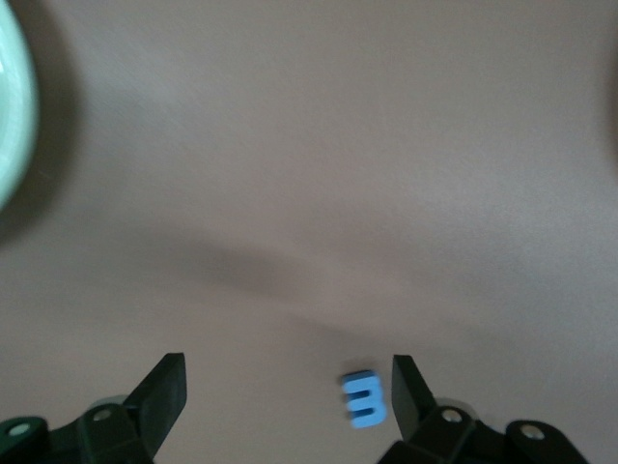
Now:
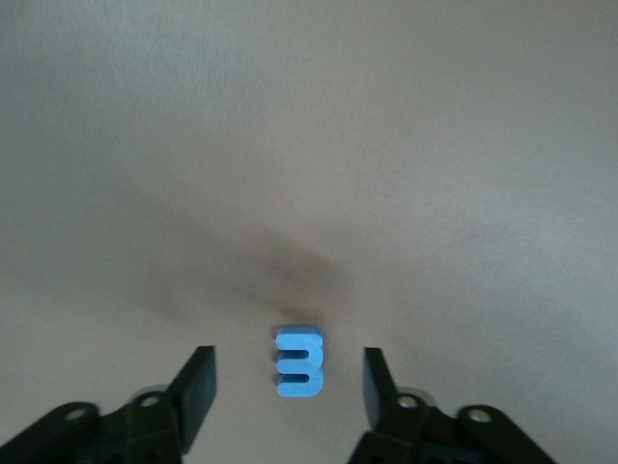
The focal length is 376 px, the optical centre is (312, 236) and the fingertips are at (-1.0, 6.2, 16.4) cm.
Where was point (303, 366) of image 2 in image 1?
[368, 401]
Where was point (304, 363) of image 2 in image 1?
[369, 400]
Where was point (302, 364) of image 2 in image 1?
[367, 401]
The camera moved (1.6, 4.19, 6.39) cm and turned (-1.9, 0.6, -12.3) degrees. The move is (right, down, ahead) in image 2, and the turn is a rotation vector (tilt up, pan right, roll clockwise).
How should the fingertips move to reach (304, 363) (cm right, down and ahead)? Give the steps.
In image 1: (369, 400)
Lens distortion: small
With the camera's turn undone = (369, 400) rotated by (1.9, -0.6, 12.3) degrees = (330, 393)
Shift in y = 393 - 363 = 30 px
Pixels from centre = 393 - 236 = 157 px
Depth = (focal length * move down - pixels from centre * move ahead) / shift = (376 * 4.19 - 157 * 6.39) / 30 = (1575.44 - 1003.23) / 30 = 572.21 / 30 = 19.1 cm
Right of the camera = (x - centre x) * depth / focal length = (304 - 312) * 19.1 / 376 = -0.4 cm
Down from the camera = (y - centre y) * depth / focal length = (363 - 236) * 19.1 / 376 = 6.5 cm
From the fingertips = (right, down, depth) - fingertips = (-0.4, 6.5, 19.1) - (-1.0, 6.2, 16.4) = (0.6, 0.3, 2.7) cm
Between the fingers? no
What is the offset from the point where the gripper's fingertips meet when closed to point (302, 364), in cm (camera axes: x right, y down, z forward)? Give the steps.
In image 1: (367, 401)
Lens distortion: small
With the camera's turn undone = (367, 401) rotated by (1.9, -0.6, 12.3) degrees = (328, 394)
Shift in y = 394 - 364 = 30 px
Pixels from centre = 394 - 236 = 158 px
Depth = (focal length * move down - pixels from centre * move ahead) / shift = (376 * 4.19 - 158 * 6.39) / 30 = (1575.44 - 1009.62) / 30 = 565.82 / 30 = 18.9 cm
Right of the camera = (x - centre x) * depth / focal length = (302 - 312) * 18.9 / 376 = -0.5 cm
Down from the camera = (y - centre y) * depth / focal length = (364 - 236) * 18.9 / 376 = 6.4 cm
From the fingertips = (right, down, depth) - fingertips = (-0.5, 6.4, 18.9) - (-1.0, 6.2, 16.4) = (0.5, 0.2, 2.5) cm
Between the fingers? no
